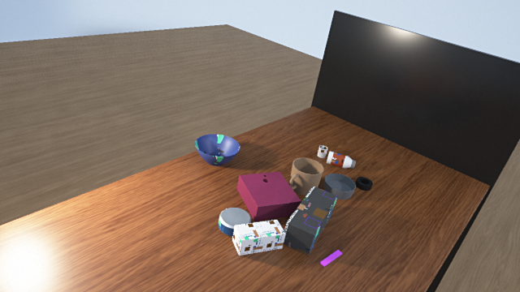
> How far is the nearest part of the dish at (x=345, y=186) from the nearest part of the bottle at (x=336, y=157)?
89 mm
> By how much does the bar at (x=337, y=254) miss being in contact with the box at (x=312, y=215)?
34 mm
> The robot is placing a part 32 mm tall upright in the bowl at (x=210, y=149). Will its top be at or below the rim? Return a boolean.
true
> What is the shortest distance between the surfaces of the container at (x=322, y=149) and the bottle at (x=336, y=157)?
13 mm
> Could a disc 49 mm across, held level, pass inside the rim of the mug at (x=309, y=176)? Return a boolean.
true
